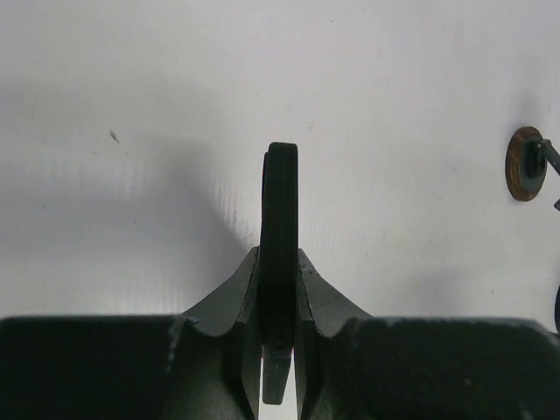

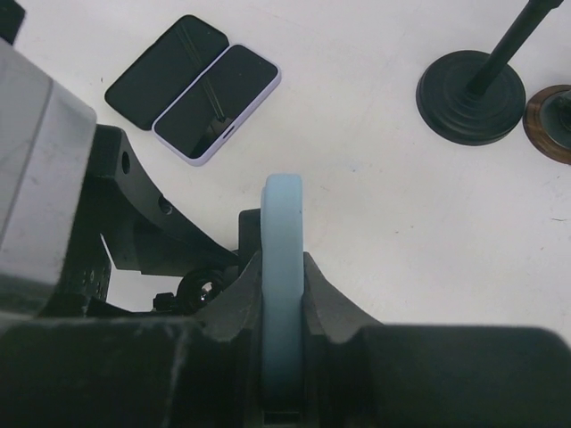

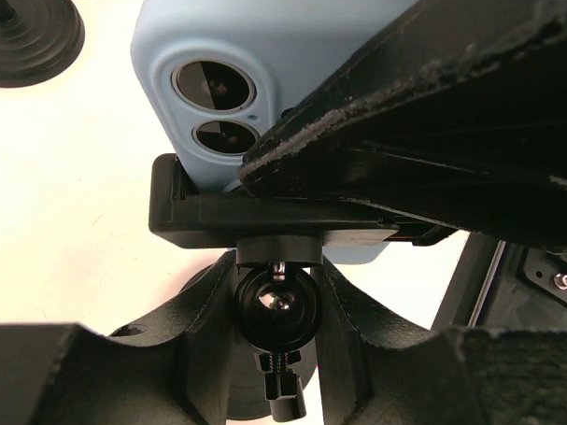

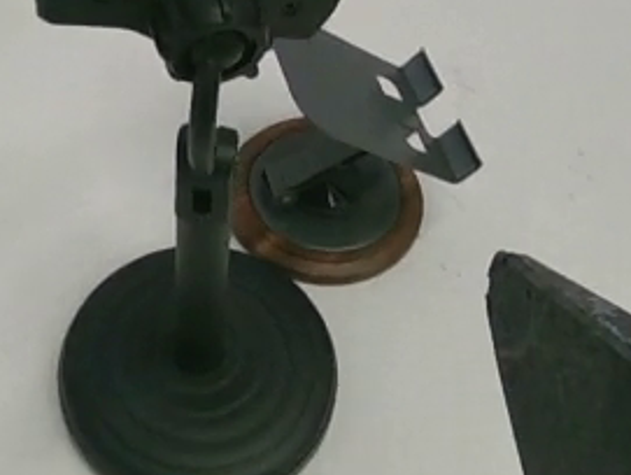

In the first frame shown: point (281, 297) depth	0.10 m
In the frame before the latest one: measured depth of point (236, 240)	0.11 m
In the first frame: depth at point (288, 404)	0.26 m
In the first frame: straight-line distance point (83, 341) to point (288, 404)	0.27 m
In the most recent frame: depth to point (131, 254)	0.40 m
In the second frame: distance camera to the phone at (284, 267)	0.10 m
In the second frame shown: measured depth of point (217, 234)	0.35 m
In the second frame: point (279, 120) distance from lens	0.39 m
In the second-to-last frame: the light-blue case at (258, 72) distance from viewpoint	0.06 m
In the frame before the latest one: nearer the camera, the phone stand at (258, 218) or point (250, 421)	the phone stand at (258, 218)
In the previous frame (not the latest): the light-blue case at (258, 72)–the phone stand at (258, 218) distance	0.04 m
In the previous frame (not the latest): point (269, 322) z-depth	0.11 m
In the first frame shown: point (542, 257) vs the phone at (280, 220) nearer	the phone at (280, 220)
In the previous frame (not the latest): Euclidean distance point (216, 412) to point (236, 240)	0.05 m
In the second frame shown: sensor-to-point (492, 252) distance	0.34 m
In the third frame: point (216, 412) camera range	0.09 m
